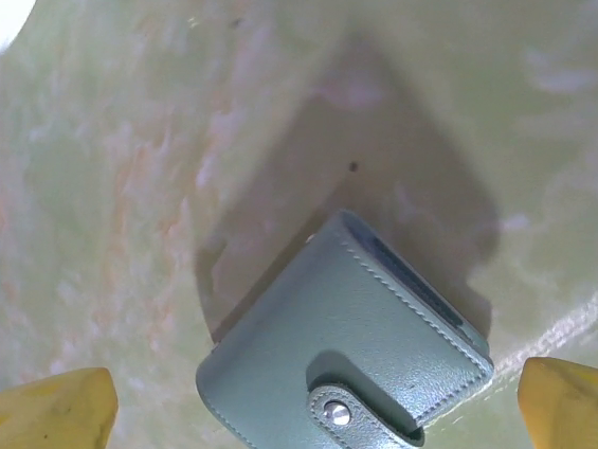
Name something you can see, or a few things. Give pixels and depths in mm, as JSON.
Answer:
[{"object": "card holder", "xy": [327, 376], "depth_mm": 151}]

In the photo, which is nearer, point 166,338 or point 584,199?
point 584,199

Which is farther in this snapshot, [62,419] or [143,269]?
[143,269]

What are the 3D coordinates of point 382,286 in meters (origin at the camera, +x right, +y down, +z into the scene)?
(0.027, 0.020, 0.135)

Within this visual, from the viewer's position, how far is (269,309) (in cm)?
15.9

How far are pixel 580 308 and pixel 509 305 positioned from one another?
0.069ft

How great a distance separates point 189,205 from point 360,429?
116mm

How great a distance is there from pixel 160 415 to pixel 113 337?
51 millimetres

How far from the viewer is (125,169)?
0.198 meters

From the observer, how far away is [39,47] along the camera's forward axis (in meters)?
0.203

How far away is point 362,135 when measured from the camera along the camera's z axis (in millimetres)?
148

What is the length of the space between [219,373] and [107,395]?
84mm

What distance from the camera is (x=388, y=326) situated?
13.8 cm

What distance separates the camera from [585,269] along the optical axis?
12.8cm

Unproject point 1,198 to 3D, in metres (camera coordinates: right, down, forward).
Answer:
(-0.175, -0.015, 0.244)

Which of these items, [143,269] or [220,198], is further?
[143,269]

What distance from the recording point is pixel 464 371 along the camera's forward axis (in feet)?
0.441

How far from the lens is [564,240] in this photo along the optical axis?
12.9 centimetres
